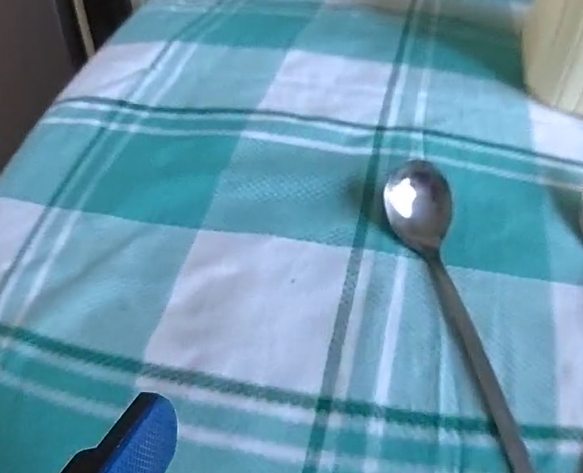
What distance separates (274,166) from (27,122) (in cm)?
96.1

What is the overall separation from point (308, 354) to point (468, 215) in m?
0.113

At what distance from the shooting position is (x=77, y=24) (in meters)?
0.775

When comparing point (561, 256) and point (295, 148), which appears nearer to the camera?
point (561, 256)

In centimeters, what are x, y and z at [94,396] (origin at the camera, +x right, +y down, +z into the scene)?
(-8.7, 6.6, 19.0)

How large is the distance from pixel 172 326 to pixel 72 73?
0.837 m

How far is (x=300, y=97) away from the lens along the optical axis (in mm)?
312

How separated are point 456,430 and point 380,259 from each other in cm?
8.8

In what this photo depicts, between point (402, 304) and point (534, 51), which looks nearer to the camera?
point (402, 304)

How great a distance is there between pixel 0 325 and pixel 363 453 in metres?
0.184

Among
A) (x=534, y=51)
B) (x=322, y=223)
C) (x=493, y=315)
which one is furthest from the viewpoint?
(x=534, y=51)

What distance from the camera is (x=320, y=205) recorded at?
251 mm

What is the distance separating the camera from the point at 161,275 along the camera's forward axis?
0.748ft

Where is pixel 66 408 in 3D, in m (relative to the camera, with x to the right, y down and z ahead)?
(-0.100, 0.071, 0.187)

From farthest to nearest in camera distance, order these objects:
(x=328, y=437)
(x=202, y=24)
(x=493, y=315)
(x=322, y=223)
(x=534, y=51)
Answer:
(x=202, y=24) > (x=534, y=51) > (x=322, y=223) > (x=493, y=315) > (x=328, y=437)

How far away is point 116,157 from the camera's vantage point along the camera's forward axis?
285 mm

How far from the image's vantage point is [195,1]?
42.5 centimetres

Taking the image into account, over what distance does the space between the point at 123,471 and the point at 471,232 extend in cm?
20.1

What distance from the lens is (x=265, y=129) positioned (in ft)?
0.959

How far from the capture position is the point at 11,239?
0.249 m

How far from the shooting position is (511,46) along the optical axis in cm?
35.9

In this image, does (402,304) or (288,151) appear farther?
(288,151)

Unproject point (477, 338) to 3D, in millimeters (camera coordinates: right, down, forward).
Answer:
(80, 44, 197)
